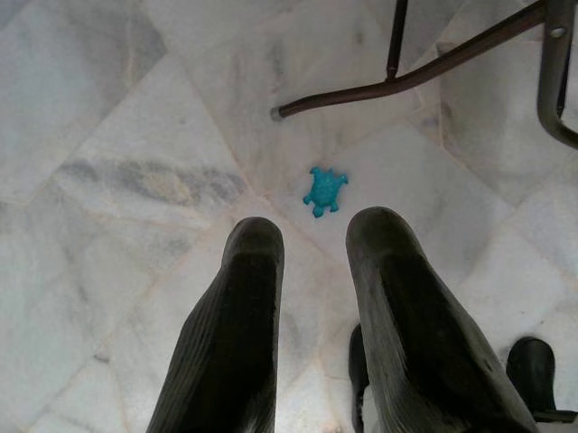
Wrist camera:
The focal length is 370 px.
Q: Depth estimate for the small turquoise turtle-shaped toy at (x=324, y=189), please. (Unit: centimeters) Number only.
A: 63.1
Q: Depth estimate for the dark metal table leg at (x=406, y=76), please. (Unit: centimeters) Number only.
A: 54.9
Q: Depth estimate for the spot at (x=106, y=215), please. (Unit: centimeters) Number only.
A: 66.7
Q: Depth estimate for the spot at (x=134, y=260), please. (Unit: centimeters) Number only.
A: 65.2
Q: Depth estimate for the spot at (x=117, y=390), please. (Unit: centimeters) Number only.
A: 62.4
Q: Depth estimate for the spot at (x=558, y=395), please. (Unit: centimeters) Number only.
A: 57.7
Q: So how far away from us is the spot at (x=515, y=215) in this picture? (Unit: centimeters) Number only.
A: 61.5
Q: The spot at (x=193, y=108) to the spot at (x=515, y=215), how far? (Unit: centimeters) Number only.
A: 59.2
